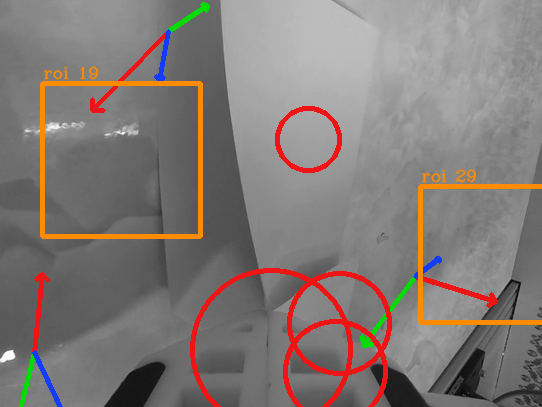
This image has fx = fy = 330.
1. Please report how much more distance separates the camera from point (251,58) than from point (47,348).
2.3 centimetres
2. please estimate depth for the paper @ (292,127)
13.0 centimetres
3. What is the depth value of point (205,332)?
7.6 centimetres
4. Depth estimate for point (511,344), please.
65.7 centimetres
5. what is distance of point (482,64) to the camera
25.0 centimetres
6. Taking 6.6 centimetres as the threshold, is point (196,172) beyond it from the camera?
yes
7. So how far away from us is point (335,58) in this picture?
13.8 centimetres
